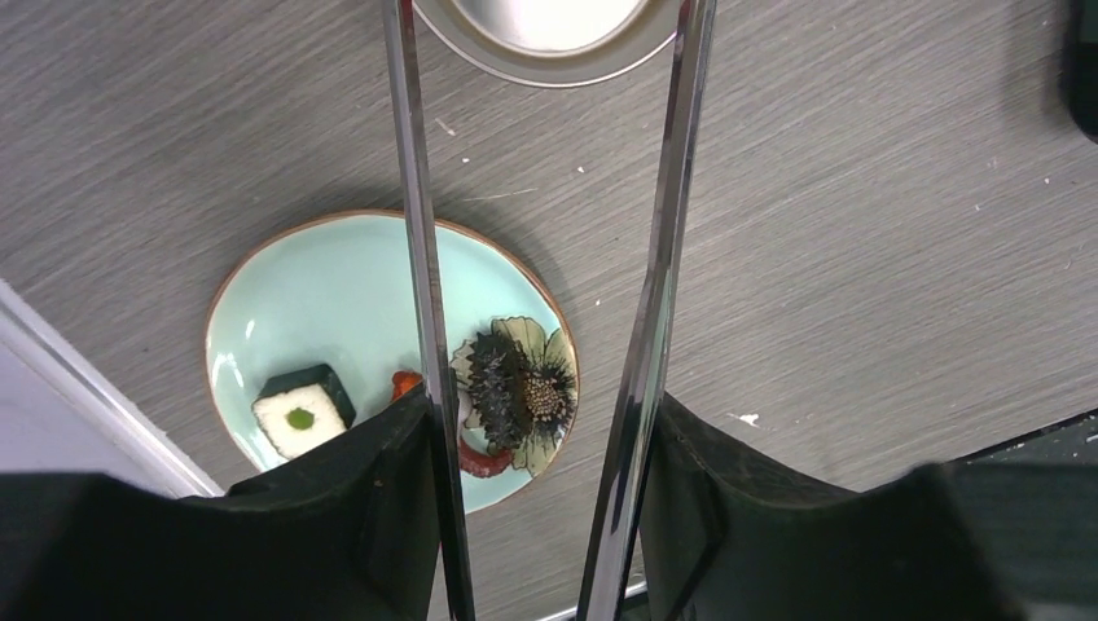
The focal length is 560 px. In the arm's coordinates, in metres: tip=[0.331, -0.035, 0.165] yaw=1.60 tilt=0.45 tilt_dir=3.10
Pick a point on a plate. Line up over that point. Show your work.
Plate: pixel (313, 304)
Spot straight below the gripper: (534, 228)
Gap right in the picture ≈ -0.115 m
Gap up in the picture ≈ -0.036 m
Picture right, in the arm's axes = (cos(yaw), sin(yaw)) = (cos(1.60), sin(1.60)) = (-0.029, 1.000)
Picture up, in the arm's axes = (-sin(yaw), cos(yaw)) = (-1.000, -0.029)
Move = gap right × picture right + gap up × picture up = -0.115 × (-0.029, 1.000) + (-0.036) × (-1.000, -0.029) = (0.039, -0.114) m
New position = tip + move = (0.331, -0.035) + (0.039, -0.114) = (0.370, -0.149) m
Distance to move = √(0.039² + (-0.114)²) = 0.120 m
Lined up before moving (within 0.02 m)? 0.120 ≥ 0.02, so no
